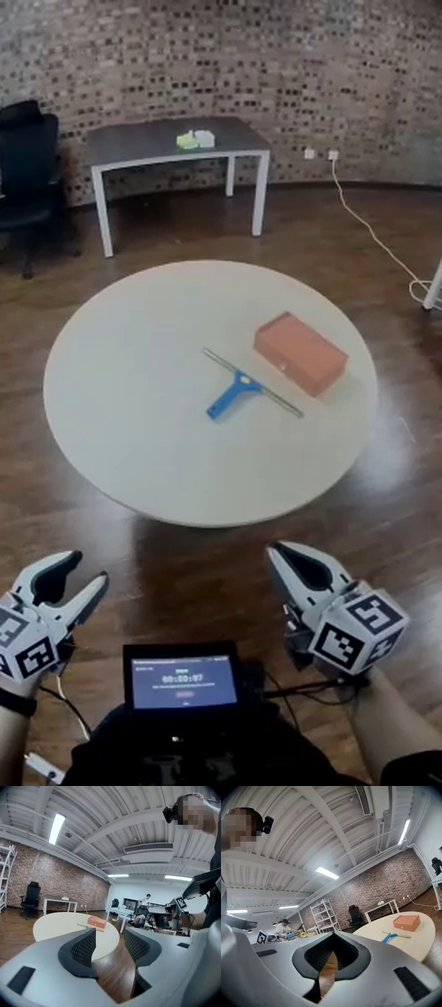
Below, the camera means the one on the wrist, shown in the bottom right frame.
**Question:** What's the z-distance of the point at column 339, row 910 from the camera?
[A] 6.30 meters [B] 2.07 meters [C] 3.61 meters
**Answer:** [C]

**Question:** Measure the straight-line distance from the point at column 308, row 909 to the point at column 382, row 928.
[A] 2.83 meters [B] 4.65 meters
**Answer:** [B]

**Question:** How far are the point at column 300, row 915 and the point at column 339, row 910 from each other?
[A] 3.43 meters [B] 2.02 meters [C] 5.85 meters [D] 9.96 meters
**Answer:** [A]

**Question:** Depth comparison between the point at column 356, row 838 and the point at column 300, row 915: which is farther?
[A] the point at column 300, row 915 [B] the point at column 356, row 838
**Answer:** [A]

